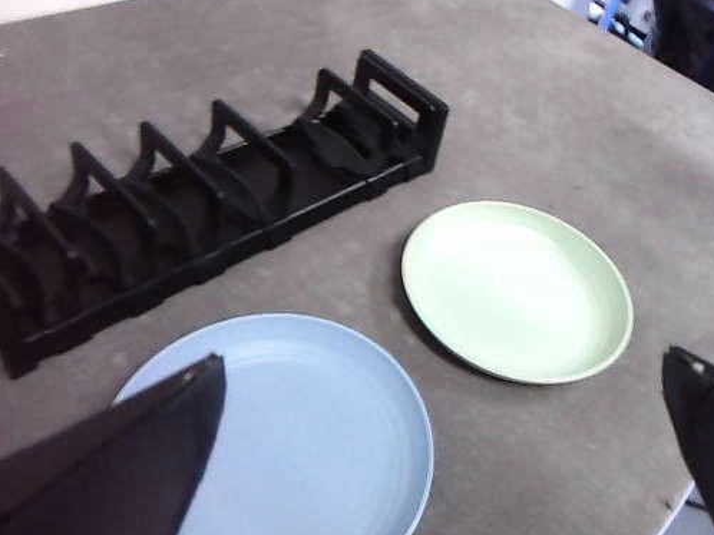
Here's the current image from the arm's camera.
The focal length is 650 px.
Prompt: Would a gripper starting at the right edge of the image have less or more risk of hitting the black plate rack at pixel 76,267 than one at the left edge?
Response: Less.

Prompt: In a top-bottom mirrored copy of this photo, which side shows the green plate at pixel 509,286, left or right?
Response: Right.

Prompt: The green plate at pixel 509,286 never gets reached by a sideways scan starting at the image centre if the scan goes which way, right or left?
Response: Left.

